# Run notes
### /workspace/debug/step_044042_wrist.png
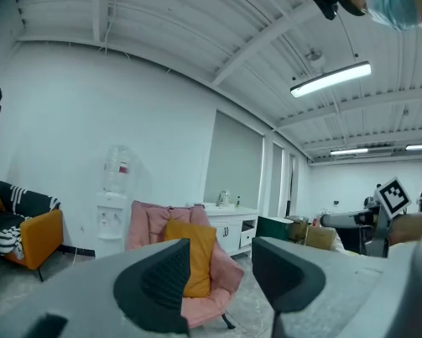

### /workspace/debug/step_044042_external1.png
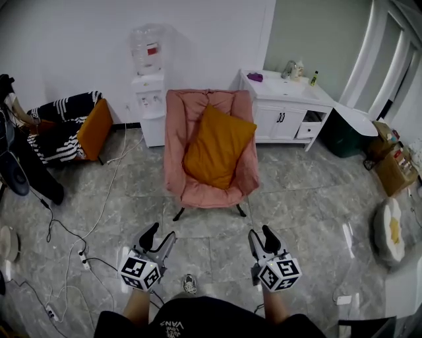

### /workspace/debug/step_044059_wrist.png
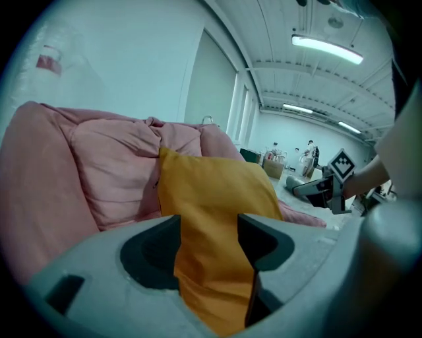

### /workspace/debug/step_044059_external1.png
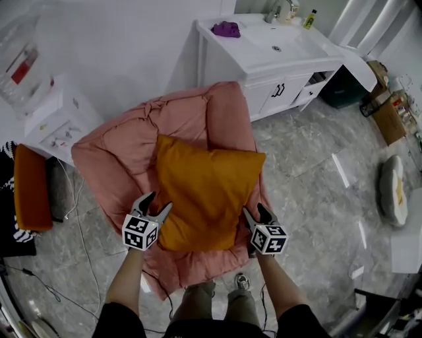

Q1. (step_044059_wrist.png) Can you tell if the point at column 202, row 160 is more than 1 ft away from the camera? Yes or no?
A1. no

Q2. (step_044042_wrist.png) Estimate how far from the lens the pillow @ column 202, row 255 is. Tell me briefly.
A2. The depth is 2.4 ft.

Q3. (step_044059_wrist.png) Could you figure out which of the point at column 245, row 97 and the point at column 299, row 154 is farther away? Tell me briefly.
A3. I think the point at column 299, row 154.

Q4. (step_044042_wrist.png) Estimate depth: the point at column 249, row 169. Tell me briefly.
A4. The point at column 249, row 169 sits about 8.7 ft away.

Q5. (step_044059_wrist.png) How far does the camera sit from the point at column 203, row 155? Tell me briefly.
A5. About 1.3 ft.

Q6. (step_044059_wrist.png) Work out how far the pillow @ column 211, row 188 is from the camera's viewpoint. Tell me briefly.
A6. Depth: 0.6 ft.

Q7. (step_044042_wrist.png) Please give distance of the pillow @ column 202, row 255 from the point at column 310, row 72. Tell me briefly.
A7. Roughly 8.8 ft in a straight line.

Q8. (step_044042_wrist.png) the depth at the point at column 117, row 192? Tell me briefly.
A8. It's 3.7 ft away.

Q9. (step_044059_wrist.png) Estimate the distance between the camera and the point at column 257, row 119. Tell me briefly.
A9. The point at column 257, row 119 sits about 14.3 ft away.

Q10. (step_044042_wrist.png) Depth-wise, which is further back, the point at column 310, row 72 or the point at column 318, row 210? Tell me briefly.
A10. The point at column 318, row 210 is further.

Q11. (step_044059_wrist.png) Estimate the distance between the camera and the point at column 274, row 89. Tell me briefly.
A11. About 9.1 ft from the camera.

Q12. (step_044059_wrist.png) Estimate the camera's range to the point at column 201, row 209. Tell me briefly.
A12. Its depth is about 0.5 ft.

